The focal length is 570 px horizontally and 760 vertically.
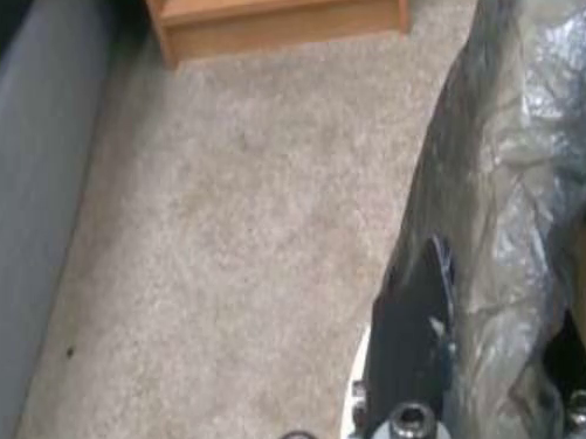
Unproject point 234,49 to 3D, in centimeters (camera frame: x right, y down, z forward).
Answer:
(-8.8, -19.9, 94.6)

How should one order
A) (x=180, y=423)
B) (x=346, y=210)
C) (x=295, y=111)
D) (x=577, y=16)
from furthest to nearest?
1. (x=295, y=111)
2. (x=346, y=210)
3. (x=180, y=423)
4. (x=577, y=16)

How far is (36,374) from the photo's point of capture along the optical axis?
0.67m

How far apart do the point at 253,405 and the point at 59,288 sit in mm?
294

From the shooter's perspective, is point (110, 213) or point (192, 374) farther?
point (110, 213)

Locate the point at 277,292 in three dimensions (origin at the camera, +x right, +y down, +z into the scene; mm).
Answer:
(-16, 62, 654)

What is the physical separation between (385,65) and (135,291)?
0.43 meters

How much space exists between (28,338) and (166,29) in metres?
0.42

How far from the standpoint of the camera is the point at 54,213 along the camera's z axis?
741mm

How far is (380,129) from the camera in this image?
0.78 metres

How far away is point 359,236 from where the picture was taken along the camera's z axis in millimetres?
674

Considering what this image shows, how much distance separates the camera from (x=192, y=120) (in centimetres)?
87.0

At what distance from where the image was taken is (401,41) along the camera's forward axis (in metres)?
0.89

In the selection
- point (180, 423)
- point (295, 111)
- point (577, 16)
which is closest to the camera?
point (577, 16)

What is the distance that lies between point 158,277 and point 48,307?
0.13 m

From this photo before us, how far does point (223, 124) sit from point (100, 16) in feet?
0.76

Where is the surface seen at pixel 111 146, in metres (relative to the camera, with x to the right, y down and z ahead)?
(-0.252, -0.075, 0.868)

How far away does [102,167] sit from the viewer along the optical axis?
847 millimetres

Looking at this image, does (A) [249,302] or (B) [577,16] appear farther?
(A) [249,302]

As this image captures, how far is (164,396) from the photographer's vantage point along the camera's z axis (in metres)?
0.61

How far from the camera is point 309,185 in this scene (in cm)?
74.5

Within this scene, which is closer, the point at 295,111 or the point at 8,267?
the point at 8,267

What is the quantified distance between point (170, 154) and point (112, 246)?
0.439 ft
